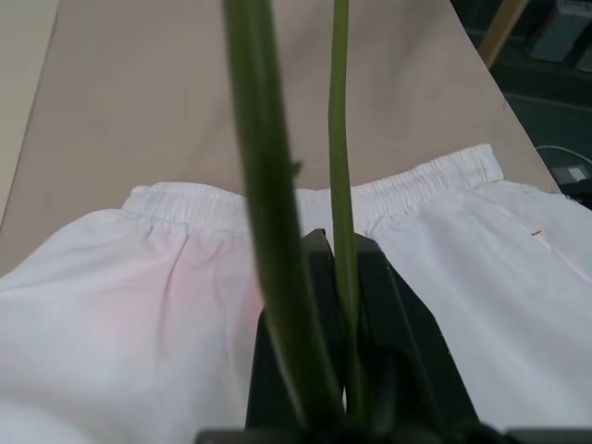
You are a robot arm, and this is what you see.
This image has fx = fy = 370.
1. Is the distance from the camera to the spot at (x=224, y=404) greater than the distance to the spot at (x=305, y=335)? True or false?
True
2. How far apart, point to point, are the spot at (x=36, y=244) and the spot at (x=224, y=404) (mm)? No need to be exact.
157
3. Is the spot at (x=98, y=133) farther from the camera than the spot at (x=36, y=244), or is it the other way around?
spot at (x=98, y=133)
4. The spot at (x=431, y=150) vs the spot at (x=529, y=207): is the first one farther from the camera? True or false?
True
